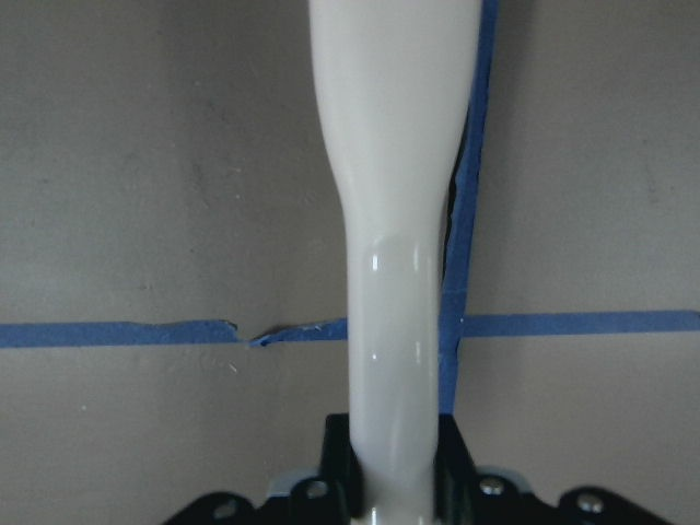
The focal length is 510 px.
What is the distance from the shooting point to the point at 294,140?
6.68 inches

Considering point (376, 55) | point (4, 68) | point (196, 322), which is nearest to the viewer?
point (376, 55)

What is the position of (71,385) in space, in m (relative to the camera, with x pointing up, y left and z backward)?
(-0.049, 0.110, -0.196)

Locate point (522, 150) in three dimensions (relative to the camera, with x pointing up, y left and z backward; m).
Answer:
(0.038, -0.058, -0.177)

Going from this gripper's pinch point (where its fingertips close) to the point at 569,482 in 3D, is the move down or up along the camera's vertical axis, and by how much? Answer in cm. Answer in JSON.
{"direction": "down", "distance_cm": 4.5}

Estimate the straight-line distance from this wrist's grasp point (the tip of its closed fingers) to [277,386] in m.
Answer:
0.062

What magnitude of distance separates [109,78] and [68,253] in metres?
0.062

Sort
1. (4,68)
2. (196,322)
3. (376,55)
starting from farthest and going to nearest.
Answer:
(196,322)
(4,68)
(376,55)

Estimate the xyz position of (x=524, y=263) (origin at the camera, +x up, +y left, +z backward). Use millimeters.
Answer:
(-2, -64, -193)

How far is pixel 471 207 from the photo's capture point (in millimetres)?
183

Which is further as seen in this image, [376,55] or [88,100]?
[88,100]

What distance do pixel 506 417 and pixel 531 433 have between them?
0.051ft

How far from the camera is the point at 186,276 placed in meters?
0.184

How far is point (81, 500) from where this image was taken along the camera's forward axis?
0.708ft

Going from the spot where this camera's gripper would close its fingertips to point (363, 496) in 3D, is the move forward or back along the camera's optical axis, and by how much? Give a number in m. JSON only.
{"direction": "back", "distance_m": 0.030}

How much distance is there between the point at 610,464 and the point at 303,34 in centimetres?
22.7

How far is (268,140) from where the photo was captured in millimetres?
169

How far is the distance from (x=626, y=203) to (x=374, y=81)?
0.122 m

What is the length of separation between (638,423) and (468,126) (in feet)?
0.521

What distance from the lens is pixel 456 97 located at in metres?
0.121

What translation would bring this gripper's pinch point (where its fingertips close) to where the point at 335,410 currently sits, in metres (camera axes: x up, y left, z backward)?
(-0.003, 0.020, -0.051)

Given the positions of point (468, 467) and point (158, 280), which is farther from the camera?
point (158, 280)

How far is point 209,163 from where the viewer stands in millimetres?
170

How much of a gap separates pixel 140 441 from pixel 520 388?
160 mm

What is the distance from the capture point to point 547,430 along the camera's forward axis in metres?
0.224

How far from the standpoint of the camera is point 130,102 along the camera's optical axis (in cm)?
16.1

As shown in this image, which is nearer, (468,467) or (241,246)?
(468,467)
